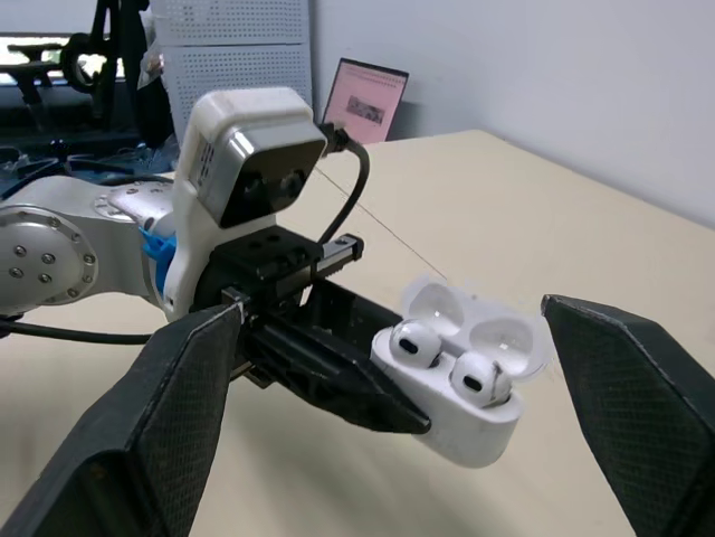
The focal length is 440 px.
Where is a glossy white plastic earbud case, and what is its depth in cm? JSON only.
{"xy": [455, 355], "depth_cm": 14.3}
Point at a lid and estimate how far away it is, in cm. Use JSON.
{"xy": [470, 323], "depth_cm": 14.5}
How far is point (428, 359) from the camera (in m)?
0.136
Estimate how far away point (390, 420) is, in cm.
13.6
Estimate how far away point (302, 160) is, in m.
0.165
